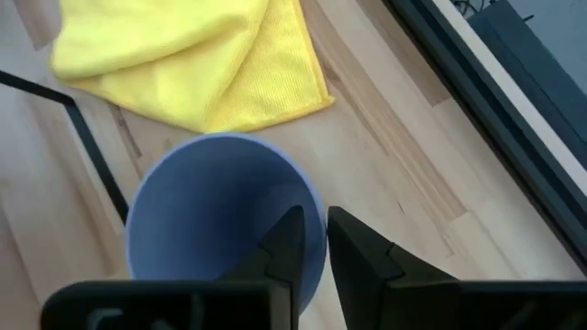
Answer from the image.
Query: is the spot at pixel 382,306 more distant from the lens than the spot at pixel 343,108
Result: No
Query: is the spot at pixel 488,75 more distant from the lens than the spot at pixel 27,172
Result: No
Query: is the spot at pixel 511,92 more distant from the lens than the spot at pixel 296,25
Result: No
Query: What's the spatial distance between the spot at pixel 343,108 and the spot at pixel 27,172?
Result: The distance is about 0.298 m.
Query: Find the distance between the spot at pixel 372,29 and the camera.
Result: Somewhere near 0.240 m.
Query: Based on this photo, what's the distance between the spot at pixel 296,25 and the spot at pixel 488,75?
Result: Around 0.148 m.
